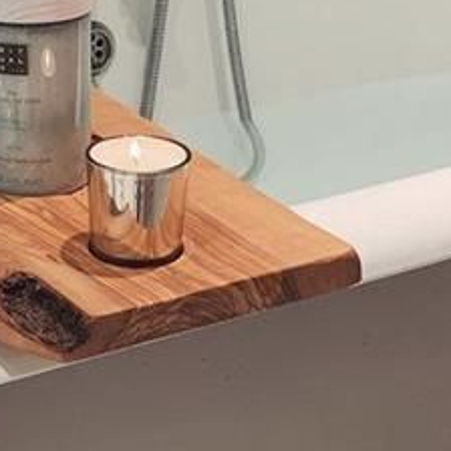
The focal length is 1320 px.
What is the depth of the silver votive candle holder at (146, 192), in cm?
82.6
